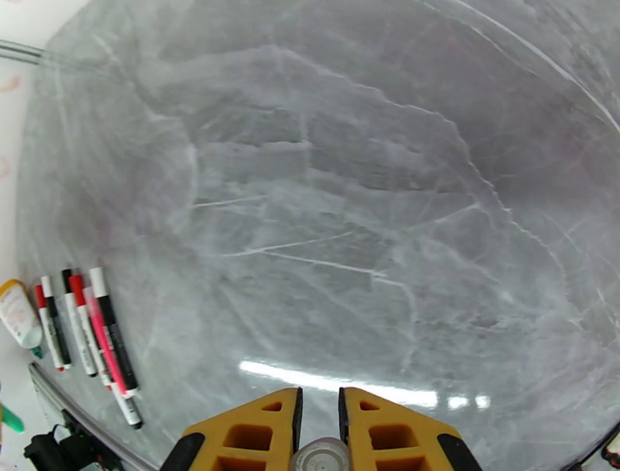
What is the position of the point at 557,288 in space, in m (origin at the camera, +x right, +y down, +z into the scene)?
(0.150, 0.032, 0.160)

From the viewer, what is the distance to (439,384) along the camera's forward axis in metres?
0.189

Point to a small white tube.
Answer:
(16, 314)

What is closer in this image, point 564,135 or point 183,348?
point 564,135

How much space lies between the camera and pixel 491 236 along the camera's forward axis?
17.5cm

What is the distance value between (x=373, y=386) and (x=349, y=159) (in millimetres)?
150

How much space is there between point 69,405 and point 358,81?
2.156ft

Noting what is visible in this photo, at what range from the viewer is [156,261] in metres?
0.263

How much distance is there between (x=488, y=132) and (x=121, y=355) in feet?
1.262

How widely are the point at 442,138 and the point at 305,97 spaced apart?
0.094 m

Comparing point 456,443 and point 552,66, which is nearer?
point 456,443

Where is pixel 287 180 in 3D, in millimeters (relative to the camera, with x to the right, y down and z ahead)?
(-20, -38, 216)

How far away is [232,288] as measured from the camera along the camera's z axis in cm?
23.7

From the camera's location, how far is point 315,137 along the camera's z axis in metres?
0.208

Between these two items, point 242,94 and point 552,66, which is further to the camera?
point 242,94

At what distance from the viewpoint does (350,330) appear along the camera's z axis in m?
0.208

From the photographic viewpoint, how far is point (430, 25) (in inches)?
6.90

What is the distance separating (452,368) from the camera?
0.186 metres
